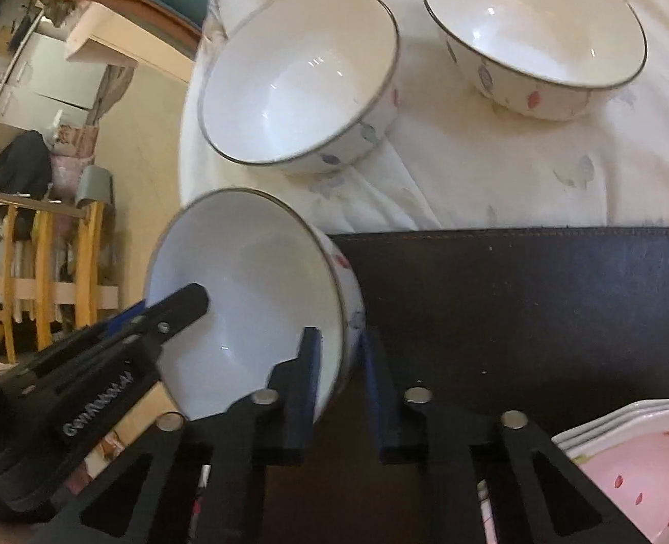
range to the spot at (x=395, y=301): 14.9 cm
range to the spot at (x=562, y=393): 11.2 cm
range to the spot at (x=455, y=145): 13.8 cm
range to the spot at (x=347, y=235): 16.0 cm
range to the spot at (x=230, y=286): 15.7 cm
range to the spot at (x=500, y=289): 12.8 cm
